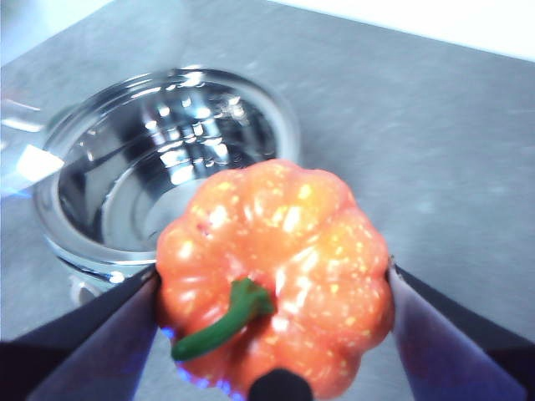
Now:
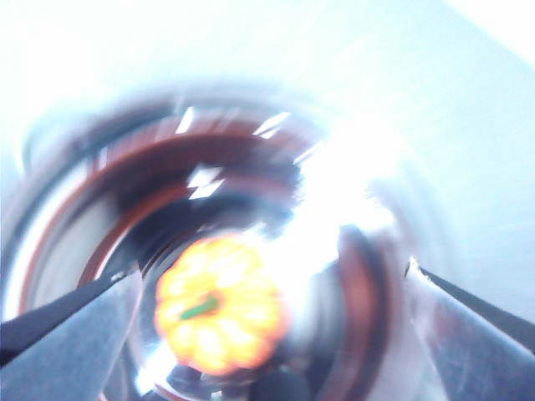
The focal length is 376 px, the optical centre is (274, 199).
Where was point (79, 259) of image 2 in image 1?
[103, 190]
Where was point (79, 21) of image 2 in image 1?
[80, 86]
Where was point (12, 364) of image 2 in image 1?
on the gripper
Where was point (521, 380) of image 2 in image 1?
on the gripper
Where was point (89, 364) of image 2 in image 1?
on the gripper
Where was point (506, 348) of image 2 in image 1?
on the gripper
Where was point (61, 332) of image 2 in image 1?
on the gripper
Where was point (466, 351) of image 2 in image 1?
on the gripper
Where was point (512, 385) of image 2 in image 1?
on the gripper
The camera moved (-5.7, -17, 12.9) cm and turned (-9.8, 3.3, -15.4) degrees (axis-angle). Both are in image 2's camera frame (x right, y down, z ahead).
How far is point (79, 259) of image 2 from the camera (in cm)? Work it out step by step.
Match in image 1: (103, 190)
Lens distortion: small
Without the rotation = (103, 190) rotated by (9.8, -3.3, 15.4) degrees = (89, 73)
Disparity in y = 73 - 259 = -186 px
Pixels from centre = 73 - 199 = -126 px
Depth = (focal length * move down - pixels from centre * move ahead) / disparity = (376 * (-17) - (-126) * 12.9) / (-186) = (-6392 - (-1625.4)) / (-186) = -4766.6 / (-186) = 25.6 cm
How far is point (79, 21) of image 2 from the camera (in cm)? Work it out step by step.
Match in image 1: (80, 86)
Lens distortion: small
Without the rotation = (80, 86) rotated by (9.8, -3.3, 15.4) degrees = (85, -51)
Disparity in y = -51 - 21 = -72 px
Pixels from centre = -51 - 199 = -250 px
Depth = (focal length * move down - pixels from centre * move ahead) / disparity = (376 * (-17) - (-250) * 12.9) / (-72) = (-6392 - (-3225)) / (-72) = -3167 / (-72) = 44.0 cm
